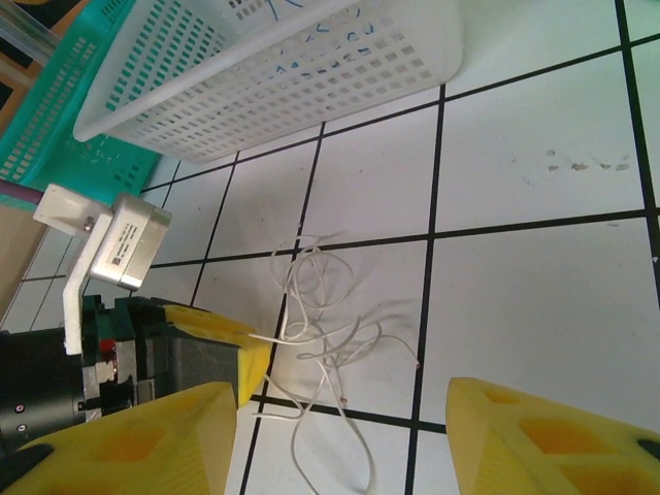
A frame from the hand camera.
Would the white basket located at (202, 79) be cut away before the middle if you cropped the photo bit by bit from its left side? Yes
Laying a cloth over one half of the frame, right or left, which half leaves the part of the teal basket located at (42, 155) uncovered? Right
